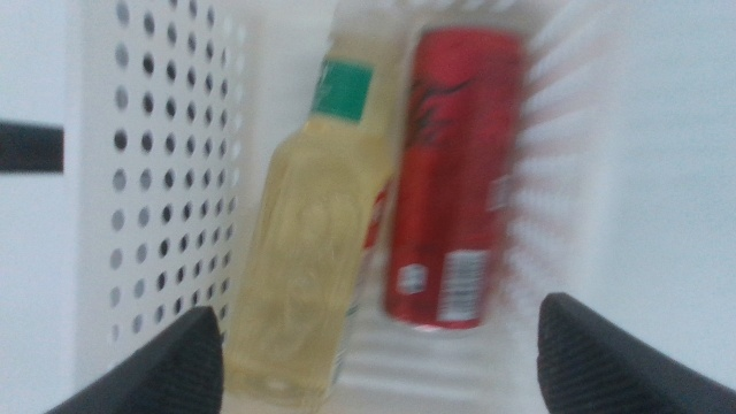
Query: Which is more close to camera, the point at (492, 33) or the point at (622, 199)? Answer in JSON.
Result: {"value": "point at (492, 33)"}
Query: Can the camera see the red can right now? Answer in JSON.
Result: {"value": true}
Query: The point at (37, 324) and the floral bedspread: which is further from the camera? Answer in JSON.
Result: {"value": null}
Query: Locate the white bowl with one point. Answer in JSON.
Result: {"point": null}
